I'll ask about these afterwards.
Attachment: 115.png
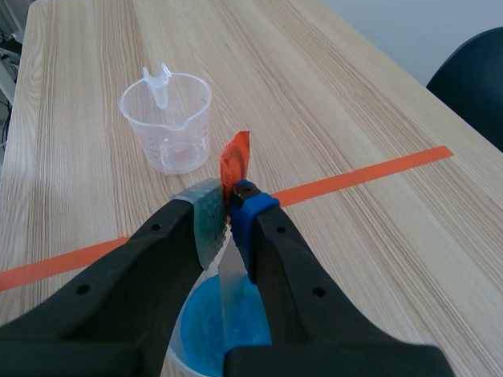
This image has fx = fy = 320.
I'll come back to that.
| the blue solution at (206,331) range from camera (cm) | 24.7 |
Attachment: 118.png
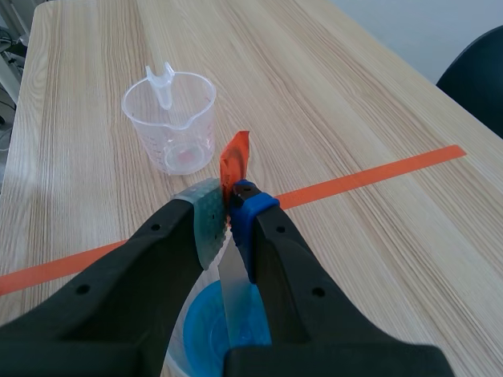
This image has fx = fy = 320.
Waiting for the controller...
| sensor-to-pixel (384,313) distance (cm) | 26.3 |
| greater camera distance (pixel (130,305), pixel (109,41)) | pixel (109,41) |
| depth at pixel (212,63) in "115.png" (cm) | 51.7 |
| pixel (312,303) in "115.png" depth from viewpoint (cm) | 6.3 |
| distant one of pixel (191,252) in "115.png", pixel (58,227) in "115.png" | pixel (58,227) in "115.png" |
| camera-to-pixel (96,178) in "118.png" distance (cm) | 36.6 |
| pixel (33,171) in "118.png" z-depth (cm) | 37.4 |
